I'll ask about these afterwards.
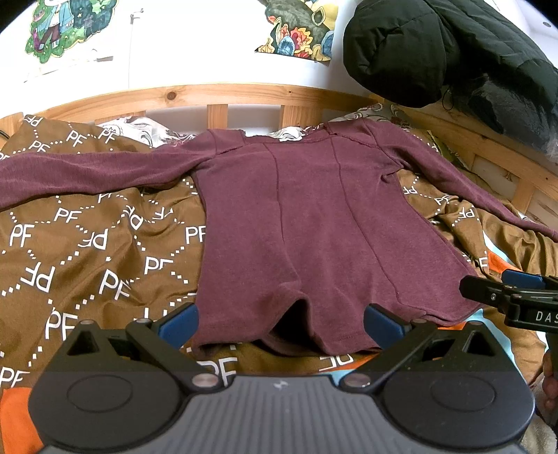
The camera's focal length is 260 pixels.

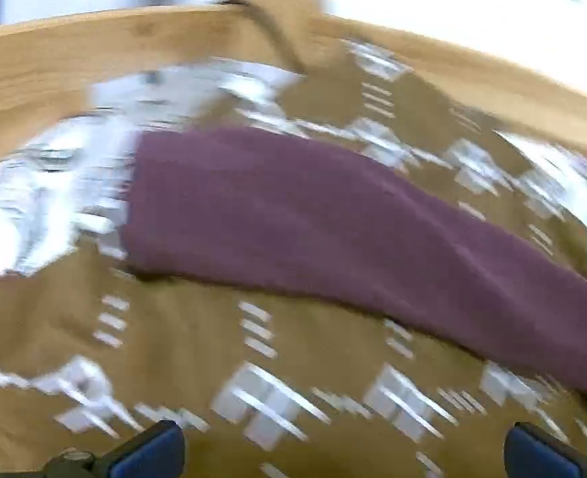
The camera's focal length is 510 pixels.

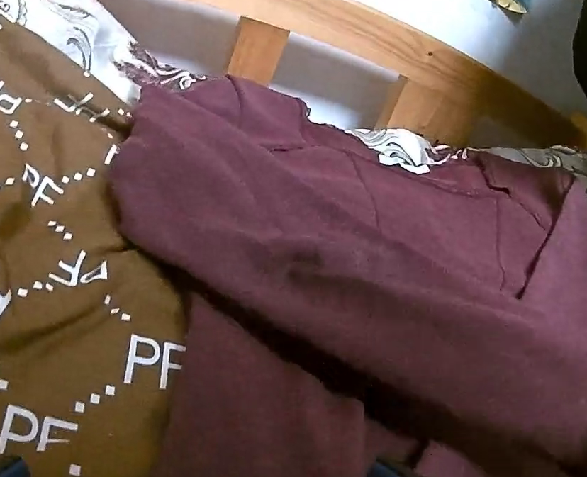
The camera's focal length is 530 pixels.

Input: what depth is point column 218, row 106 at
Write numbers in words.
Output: forty-two centimetres
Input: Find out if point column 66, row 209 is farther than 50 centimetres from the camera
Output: no
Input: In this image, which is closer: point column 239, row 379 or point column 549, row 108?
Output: point column 239, row 379
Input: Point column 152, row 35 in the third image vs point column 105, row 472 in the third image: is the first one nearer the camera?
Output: no
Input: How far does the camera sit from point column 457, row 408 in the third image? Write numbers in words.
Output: twenty-five centimetres
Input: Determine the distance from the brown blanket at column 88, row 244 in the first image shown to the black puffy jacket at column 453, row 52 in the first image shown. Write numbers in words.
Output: sixty-seven centimetres
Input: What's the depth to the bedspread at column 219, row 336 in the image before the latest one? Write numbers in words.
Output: twenty centimetres
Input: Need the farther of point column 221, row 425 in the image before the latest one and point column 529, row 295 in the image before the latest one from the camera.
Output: point column 529, row 295 in the image before the latest one
